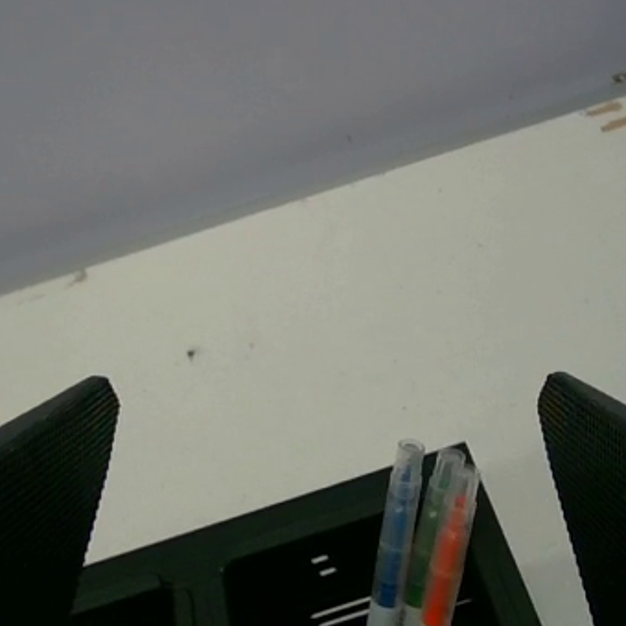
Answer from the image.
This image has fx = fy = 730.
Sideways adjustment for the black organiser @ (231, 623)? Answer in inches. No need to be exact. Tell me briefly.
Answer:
About 1 inch left, I think.
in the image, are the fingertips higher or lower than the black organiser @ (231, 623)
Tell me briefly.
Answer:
In the image, the fingertips appear higher than the black organiser @ (231, 623).
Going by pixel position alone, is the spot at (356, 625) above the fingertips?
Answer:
No.
